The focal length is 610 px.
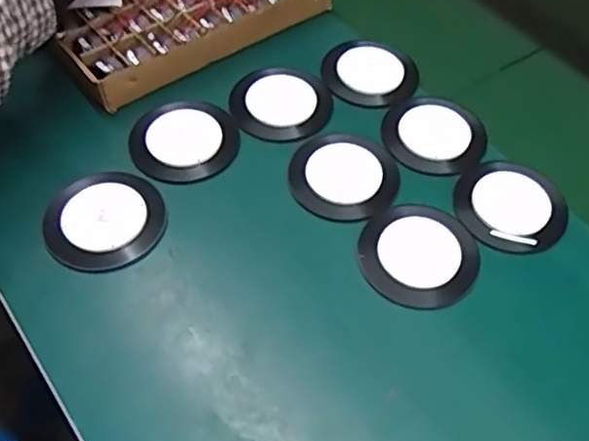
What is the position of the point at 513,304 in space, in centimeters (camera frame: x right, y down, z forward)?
(17.9, 6.9, 49.2)

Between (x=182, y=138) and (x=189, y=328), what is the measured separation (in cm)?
20.0

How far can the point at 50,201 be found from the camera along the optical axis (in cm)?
53.9

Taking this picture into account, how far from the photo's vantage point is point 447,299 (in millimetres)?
493

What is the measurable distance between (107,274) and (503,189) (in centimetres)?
35.2

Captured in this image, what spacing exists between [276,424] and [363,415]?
0.206 feet

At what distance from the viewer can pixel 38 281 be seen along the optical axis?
19.63 inches

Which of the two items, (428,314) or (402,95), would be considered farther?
(402,95)

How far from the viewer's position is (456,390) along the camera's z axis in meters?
0.449

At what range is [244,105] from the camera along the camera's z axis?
2.019 feet

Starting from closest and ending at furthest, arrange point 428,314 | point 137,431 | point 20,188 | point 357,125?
point 137,431, point 428,314, point 20,188, point 357,125

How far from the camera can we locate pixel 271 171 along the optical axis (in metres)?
0.566

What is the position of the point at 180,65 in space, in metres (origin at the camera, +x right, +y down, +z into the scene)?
(-0.114, -0.155, 0.625)

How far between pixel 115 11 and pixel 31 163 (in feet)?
0.607

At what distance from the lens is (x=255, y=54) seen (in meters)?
0.684

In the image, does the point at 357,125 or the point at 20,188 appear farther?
the point at 357,125

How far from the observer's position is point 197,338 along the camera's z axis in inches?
18.47

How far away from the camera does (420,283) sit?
1.638 feet

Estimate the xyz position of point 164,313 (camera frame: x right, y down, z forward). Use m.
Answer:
(-0.101, 0.073, 0.482)

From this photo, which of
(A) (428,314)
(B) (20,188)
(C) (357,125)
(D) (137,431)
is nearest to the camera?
(D) (137,431)

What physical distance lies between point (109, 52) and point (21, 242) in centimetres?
21.0

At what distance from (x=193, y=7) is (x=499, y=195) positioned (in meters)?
0.365

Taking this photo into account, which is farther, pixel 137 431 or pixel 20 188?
pixel 20 188
